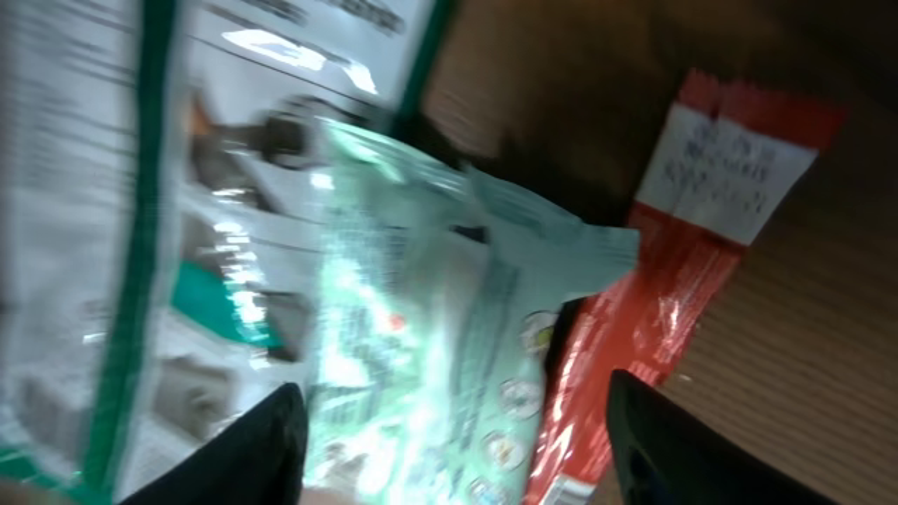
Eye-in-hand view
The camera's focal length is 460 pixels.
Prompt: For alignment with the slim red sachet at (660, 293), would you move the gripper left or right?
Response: Right.

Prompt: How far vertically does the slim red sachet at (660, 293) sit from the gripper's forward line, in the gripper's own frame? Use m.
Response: 0.012 meters up.

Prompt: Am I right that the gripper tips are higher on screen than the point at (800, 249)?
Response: No.

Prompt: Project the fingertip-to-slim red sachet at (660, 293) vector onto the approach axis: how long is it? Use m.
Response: 0.031 meters.

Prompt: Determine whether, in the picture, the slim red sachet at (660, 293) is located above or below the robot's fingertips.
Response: Above.

